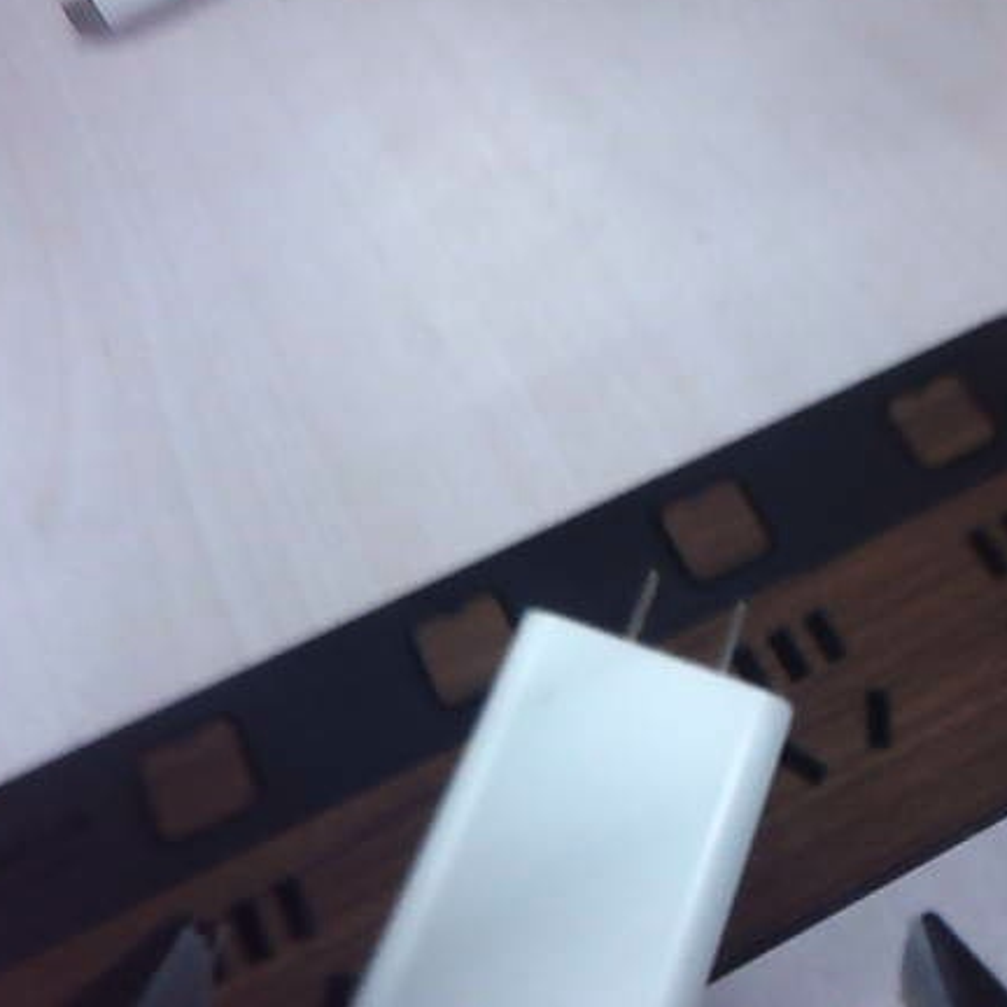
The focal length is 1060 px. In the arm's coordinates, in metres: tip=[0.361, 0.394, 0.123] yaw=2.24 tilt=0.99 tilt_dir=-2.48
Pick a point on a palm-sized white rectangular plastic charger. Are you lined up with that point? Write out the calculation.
Palm-sized white rectangular plastic charger: pixel (544, 954)
Where the gripper would land if it went straight down: (561, 939)
Error right in the picture ≈ -0.001 m
Error up in the picture ≈ -0.002 m
Picture right, in the arm's axes = (cos(yaw), sin(yaw)) = (cos(2.24), sin(2.24)) = (-0.620, 0.784)
Picture up, in the arm's axes = (-sin(yaw), cos(yaw)) = (-0.784, -0.620)
Move = error right * picture right + error up * picture up = -0.001 * (-0.620, 0.784) + (-0.002) * (-0.784, -0.620) = (0.002, 0.000) m
Goal = tip + move = (0.361, 0.394) + (0.002, 0.000) = (0.363, 0.394) m
Distance to move = sqrt(0.002^2 + 0.000^2) = 0.002 m
Lined up (within 0.02 m)? 0.002 < 0.02, so yes
